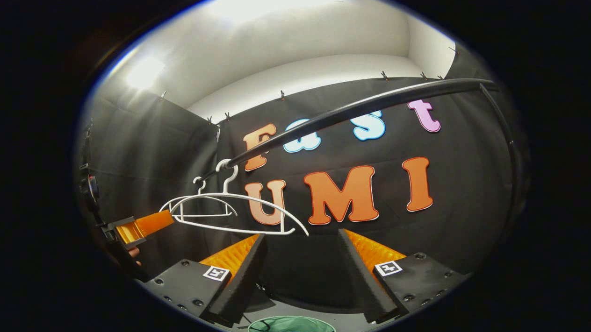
Question: How far apart, point to point, are the spot at (186, 213) and the spot at (312, 233)? Use centimetres. Digits only.
Answer: 75.5

Question: For the spot at (380, 144) and the spot at (403, 201), how much farther from the camera is the first? Use centimetres. Digits only.
Answer: 12.6

Question: At what distance from the camera does the spot at (312, 233) appear? Use centimetres. Digits only.
Answer: 74.7

Question: Tell me the distance from the camera to the spot at (186, 213). Use centimetres. Digits only.
Answer: 67.2

